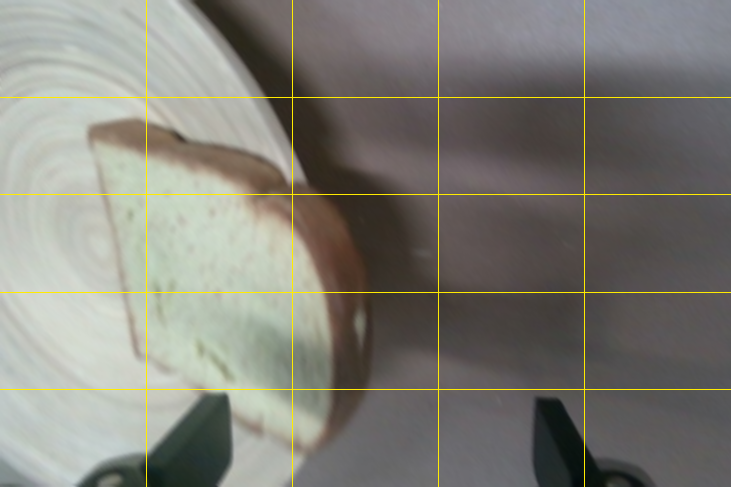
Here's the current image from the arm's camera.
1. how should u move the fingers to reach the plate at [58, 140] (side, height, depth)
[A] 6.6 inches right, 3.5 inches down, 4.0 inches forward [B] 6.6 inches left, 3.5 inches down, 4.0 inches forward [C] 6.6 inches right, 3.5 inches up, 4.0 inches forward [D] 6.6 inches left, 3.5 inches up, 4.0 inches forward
D
